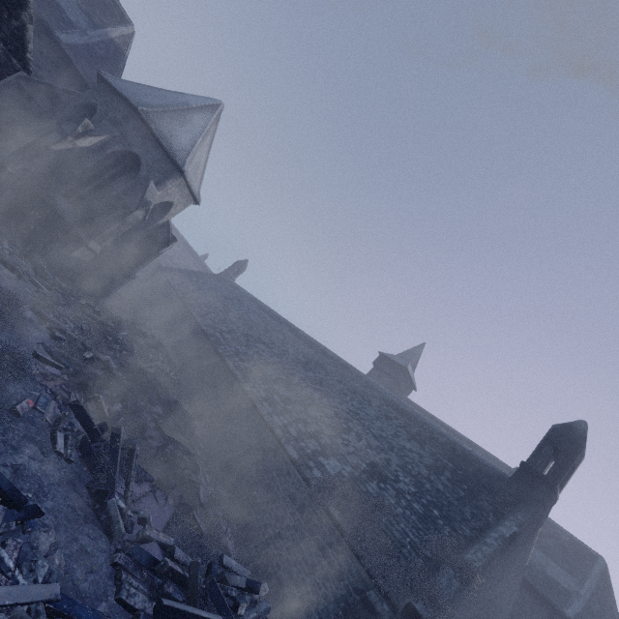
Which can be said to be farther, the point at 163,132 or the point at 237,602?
the point at 163,132

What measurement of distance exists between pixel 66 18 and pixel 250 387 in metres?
19.9

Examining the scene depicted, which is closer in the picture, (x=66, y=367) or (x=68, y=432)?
(x=68, y=432)

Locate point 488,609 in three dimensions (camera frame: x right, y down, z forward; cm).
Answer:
(705, 1180, 1216)

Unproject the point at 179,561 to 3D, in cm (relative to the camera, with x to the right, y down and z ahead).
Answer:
(-267, 518, 636)

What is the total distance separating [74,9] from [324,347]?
24.3 m

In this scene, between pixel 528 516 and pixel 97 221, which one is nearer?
pixel 528 516

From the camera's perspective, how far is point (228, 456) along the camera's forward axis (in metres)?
13.7

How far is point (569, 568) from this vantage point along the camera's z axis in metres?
18.2

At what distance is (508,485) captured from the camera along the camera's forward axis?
13.0m

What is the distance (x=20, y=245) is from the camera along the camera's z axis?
12.7m

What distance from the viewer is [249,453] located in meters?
13.3

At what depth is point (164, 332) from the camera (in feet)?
86.8

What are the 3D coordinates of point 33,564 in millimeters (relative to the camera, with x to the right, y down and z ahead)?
(-3861, 3564, 4328)

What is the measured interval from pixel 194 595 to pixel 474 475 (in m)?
12.0

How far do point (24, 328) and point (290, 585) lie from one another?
10.9 meters

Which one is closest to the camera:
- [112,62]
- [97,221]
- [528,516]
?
[528,516]

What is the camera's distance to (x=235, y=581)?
725 cm

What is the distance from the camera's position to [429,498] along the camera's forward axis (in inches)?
452

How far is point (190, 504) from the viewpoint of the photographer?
27.8ft

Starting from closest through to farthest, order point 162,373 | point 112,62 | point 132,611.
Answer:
point 132,611, point 162,373, point 112,62

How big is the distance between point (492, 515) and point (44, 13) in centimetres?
2794

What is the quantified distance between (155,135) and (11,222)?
22.1 feet
